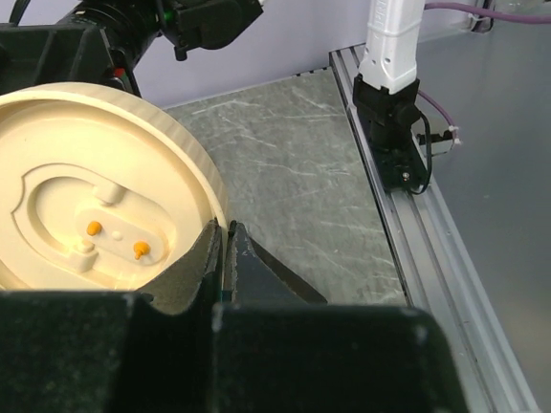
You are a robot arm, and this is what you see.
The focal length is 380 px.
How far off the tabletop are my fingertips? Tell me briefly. I'd estimate 39.1 cm.
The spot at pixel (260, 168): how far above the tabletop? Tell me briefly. It's 0.0 cm up.
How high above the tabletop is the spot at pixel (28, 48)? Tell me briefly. Its height is 43.5 cm.
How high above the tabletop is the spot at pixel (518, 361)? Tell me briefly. Its height is 0.0 cm.
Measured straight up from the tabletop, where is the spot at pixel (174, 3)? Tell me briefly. It's 39.3 cm up.
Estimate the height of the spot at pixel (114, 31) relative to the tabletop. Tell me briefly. Its height is 40.4 cm.
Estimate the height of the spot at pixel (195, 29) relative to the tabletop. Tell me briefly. Its height is 37.3 cm.
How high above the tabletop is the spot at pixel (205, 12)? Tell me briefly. It's 38.2 cm up.
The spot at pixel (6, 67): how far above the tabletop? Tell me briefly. It's 43.1 cm up.
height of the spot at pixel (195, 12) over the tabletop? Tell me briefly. Its height is 38.5 cm.
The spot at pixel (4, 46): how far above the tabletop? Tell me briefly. It's 43.8 cm up.
